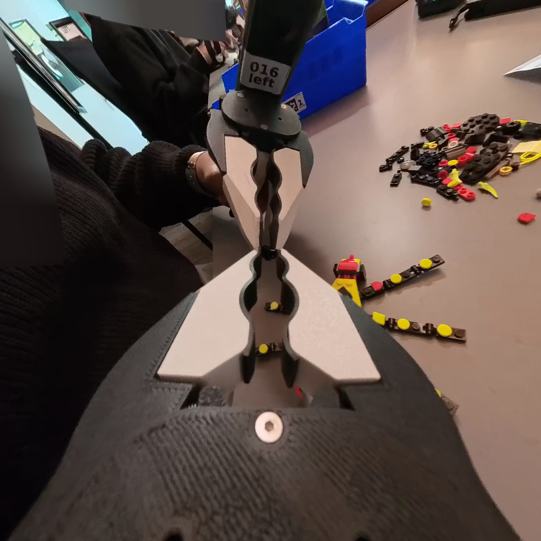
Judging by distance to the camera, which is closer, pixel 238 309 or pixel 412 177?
pixel 238 309

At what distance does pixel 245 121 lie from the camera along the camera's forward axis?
0.621 ft

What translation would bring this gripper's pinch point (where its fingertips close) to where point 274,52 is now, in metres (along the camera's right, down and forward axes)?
(0.003, -0.153, 0.022)

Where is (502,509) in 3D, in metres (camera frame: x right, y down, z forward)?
(0.114, 0.117, 0.111)

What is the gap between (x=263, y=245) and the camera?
0.514 feet

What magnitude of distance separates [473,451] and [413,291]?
0.102 metres

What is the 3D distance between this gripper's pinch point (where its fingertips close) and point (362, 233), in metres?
0.133

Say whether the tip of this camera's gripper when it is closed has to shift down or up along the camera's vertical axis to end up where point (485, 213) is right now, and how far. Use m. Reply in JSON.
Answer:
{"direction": "up", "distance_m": 0.034}

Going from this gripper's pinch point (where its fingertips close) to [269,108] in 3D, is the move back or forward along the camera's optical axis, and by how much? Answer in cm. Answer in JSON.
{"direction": "forward", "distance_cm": 5.4}

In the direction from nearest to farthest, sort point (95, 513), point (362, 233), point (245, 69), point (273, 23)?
point (95, 513), point (273, 23), point (245, 69), point (362, 233)

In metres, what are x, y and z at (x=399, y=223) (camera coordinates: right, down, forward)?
(0.128, -0.046, 0.226)

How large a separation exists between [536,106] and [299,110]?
333 millimetres

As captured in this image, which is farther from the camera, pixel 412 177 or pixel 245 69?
pixel 412 177

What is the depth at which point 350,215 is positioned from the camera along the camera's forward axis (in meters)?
0.261

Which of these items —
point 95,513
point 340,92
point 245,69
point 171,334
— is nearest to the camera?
point 95,513

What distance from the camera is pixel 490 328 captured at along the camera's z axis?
0.151m

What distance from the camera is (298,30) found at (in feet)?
0.521

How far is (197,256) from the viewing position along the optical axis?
1616mm

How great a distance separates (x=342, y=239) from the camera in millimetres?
246

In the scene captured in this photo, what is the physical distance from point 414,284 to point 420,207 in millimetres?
87

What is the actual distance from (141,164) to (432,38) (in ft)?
1.792

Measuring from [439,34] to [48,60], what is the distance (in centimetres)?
418.7

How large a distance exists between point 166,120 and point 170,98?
0.105 metres

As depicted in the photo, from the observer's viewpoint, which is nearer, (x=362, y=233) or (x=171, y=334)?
(x=171, y=334)

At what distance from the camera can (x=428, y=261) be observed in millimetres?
180

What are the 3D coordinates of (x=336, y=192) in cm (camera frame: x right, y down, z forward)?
(8.4, -10.0, 29.3)

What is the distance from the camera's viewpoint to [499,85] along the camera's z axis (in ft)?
0.883
